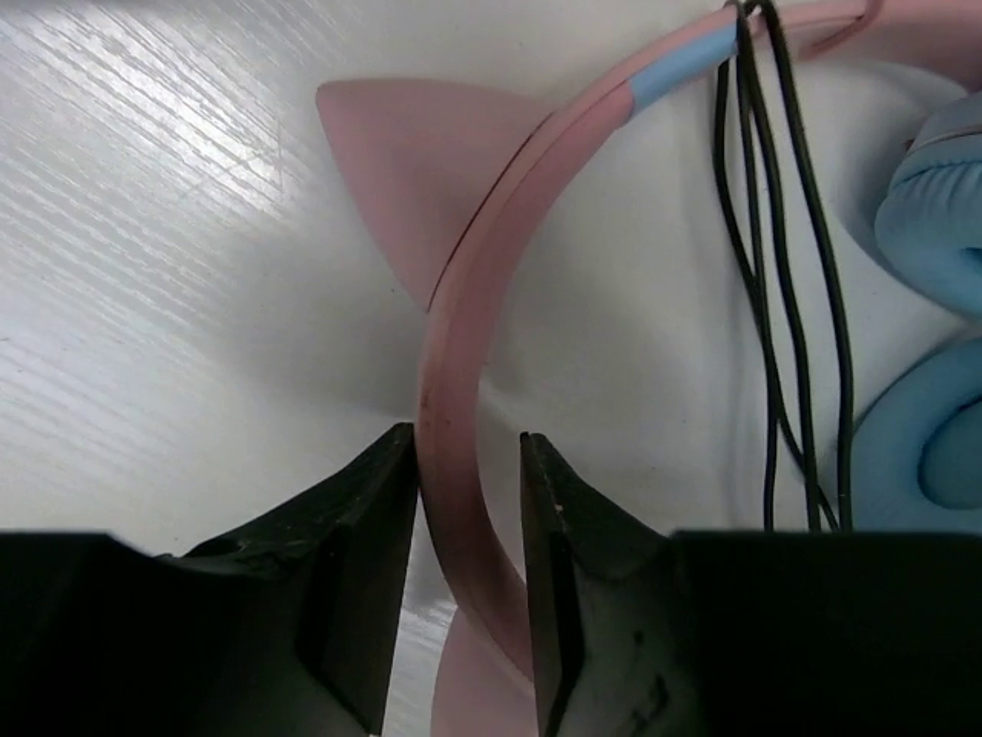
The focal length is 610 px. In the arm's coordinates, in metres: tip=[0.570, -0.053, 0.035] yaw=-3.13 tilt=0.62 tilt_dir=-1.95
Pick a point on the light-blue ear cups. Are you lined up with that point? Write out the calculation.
Light-blue ear cups: pixel (939, 231)
Where the gripper would land if it went straight down: (466, 441)
Gap right in the image ≈ 0.117 m
Gap up in the image ≈ 0.051 m
Image right, in the arm's axes = (cos(yaw), sin(yaw)) = (cos(-3.13), sin(-3.13)) = (-1.000, -0.012)
Image up, in the arm's axes = (-sin(yaw), cos(yaw)) = (0.012, -1.000)
Move = gap right · image right + gap up · image up = 0.117 · (-1.000, -0.012) + 0.051 · (0.012, -1.000) = (-0.116, -0.052) m
New position = tip + move = (0.570, -0.053) + (-0.116, -0.052) = (0.454, -0.105) m
Distance to move = √((-0.116)² + (-0.052)²) = 0.127 m
Lined up (within 0.02 m)? 0.127 ≥ 0.02, so no
